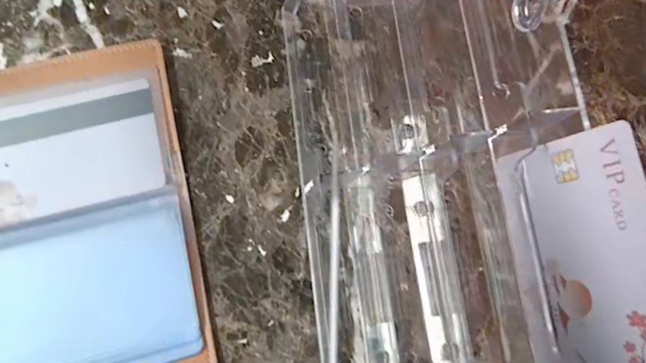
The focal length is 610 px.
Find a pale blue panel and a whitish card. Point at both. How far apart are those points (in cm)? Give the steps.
Pale blue panel: pixel (82, 299), depth ≈ 27.4 cm
Whitish card: pixel (67, 157), depth ≈ 29.8 cm
Difference across the image ≈ 6.0 cm
Depth difference = 29.8 - 27.4 = 2.4 cm
Total distance = √(difference across the image² + depth difference²) = √(6.0² + 2.4²) = 6.5 cm
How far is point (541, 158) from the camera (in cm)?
24.4
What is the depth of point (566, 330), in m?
0.23
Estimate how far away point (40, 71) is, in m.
0.31
